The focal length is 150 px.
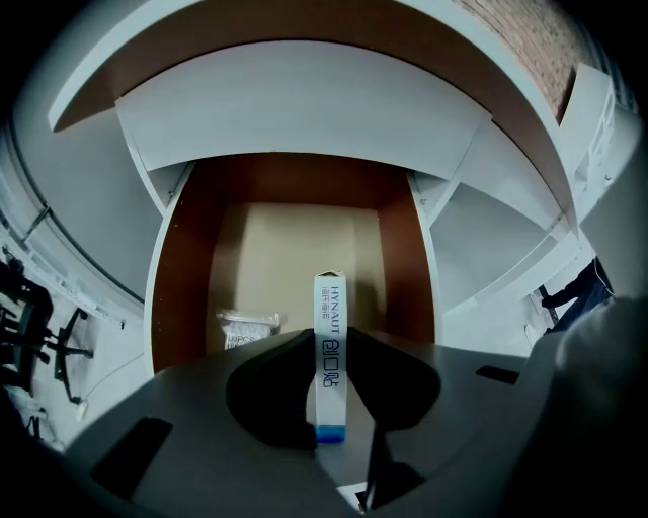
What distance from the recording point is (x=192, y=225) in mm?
171

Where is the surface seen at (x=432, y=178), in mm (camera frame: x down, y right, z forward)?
(-89, 122, 141)

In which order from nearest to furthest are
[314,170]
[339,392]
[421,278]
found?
[339,392], [421,278], [314,170]

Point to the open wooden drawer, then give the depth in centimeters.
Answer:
(188, 272), 16.9 centimeters

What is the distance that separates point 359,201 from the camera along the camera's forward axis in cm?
25.9

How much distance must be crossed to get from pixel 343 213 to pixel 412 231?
13.1cm

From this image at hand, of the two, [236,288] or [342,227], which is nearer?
[236,288]

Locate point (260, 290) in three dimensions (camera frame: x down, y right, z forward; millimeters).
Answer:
(52, -100, 225)

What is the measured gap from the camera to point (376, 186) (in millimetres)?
223

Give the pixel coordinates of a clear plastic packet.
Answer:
[246, 327]

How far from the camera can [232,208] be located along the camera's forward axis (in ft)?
0.84

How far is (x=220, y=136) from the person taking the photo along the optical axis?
0.09m

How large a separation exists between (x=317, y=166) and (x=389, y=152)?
117 mm

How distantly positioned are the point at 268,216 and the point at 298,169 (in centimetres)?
10.0

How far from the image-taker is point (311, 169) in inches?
7.88

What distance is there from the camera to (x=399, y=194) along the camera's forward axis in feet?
0.64

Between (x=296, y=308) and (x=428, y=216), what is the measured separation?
21.8cm

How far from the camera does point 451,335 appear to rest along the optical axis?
300 millimetres

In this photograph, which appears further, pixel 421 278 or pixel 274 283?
pixel 274 283
